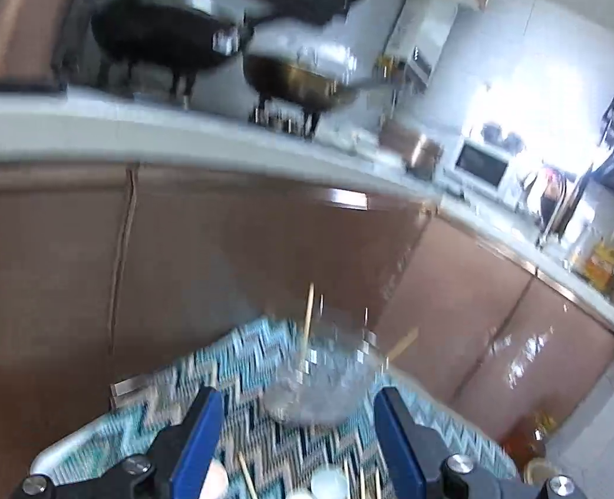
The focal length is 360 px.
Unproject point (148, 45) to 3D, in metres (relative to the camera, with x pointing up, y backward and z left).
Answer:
(0.344, -0.483, 0.251)

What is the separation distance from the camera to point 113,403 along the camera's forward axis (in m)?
0.46

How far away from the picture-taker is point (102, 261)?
35.9cm

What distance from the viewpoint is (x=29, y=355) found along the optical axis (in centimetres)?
31.3

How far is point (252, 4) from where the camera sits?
3.003 ft

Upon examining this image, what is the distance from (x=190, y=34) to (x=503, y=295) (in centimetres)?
123.9

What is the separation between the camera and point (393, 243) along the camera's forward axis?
1123 millimetres

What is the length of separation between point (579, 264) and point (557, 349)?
0.59m

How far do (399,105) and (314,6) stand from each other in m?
0.99

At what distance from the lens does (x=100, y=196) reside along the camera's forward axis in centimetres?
32.1

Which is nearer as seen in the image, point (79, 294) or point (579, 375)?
point (79, 294)

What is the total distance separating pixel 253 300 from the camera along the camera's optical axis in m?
0.65

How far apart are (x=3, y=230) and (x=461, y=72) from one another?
6.724 ft

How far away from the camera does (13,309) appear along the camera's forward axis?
280mm

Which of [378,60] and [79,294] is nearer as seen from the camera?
[79,294]

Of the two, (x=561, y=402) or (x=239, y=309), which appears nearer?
(x=239, y=309)

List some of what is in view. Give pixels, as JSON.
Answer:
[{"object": "clear utensil holder", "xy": [313, 392]}, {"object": "pink spoon", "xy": [214, 486]}]

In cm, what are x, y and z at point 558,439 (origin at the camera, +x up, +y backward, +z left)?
(-66.6, -97.0, -95.9)
